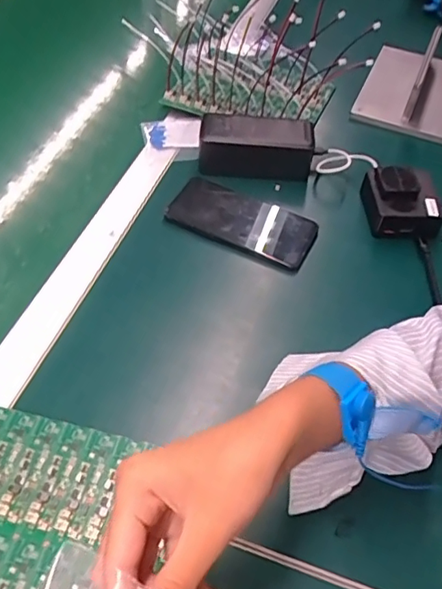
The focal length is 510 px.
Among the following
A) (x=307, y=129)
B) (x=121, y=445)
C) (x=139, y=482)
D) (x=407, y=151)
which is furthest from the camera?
(x=407, y=151)

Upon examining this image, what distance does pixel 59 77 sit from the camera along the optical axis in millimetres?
1885

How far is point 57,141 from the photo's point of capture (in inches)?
66.90

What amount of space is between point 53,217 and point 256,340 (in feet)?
0.823

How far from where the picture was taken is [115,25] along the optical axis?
1712 millimetres

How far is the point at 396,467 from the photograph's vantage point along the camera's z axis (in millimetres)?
361

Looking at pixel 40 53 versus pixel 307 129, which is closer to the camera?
pixel 307 129

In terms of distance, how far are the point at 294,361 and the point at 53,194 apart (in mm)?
318

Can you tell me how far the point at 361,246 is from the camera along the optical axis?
0.534 meters

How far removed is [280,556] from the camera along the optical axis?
1.184 feet

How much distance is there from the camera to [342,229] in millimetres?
548

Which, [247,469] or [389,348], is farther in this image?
[389,348]

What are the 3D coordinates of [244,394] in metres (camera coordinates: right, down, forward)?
(0.020, 0.085, 0.434)

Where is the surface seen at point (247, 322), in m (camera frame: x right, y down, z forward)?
(0.025, 0.026, 0.478)

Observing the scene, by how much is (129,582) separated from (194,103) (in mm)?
550

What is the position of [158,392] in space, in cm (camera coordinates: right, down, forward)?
(-5.2, 8.1, 42.9)

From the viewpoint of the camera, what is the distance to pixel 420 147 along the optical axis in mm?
653

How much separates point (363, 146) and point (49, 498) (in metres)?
0.543

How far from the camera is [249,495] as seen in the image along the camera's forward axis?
24.2cm

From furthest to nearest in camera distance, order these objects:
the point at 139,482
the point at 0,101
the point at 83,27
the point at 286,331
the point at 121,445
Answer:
the point at 0,101 > the point at 83,27 > the point at 286,331 > the point at 121,445 > the point at 139,482

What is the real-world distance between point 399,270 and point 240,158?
207 millimetres

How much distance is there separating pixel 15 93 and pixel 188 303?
5.828 ft

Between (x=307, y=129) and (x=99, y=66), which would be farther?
(x=99, y=66)
